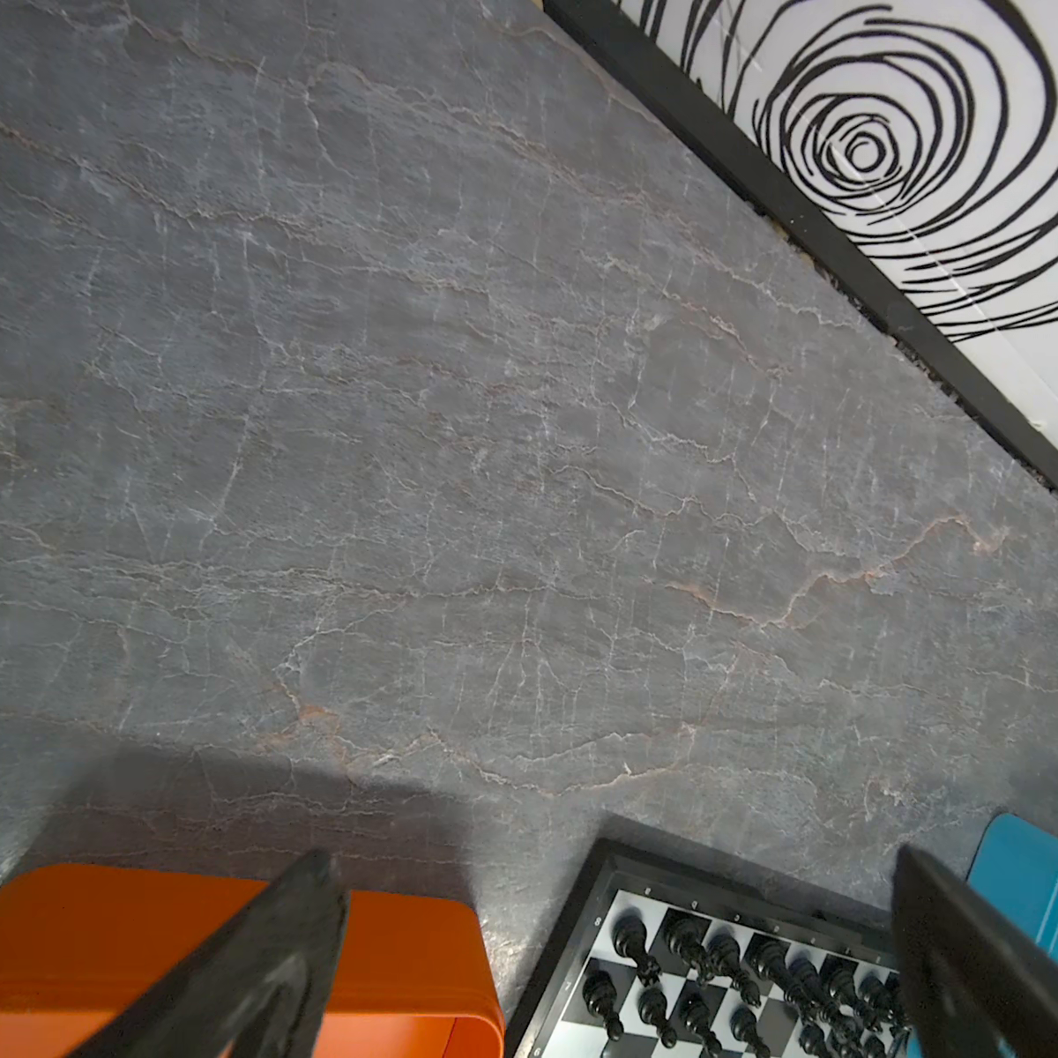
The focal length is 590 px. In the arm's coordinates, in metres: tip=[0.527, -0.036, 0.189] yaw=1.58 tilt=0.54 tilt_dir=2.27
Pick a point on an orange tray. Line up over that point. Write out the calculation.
Orange tray: at (74, 935)
Spot straight below the gripper: (437, 612)
Error right in the picture ≈ -0.122 m
Error up in the picture ≈ -0.080 m
Picture right, in the arm's axes = (cos(yaw), sin(yaw)) = (cos(1.58), sin(1.58)) = (-0.009, 1.000)
Picture up, in the arm's axes = (-sin(yaw), cos(yaw)) = (-1.000, -0.009)
Move = error right × picture right + error up × picture up = -0.122 × (-0.009, 1.000) + (-0.080) × (-1.000, -0.009) = (0.081, -0.121) m
New position = tip + move = (0.527, -0.036) + (0.081, -0.121) = (0.608, -0.157) m
Distance to move = √(0.081² + (-0.121)²) = 0.146 m
Already lined up (within 0.02 m)? 0.146 ≥ 0.02, so no
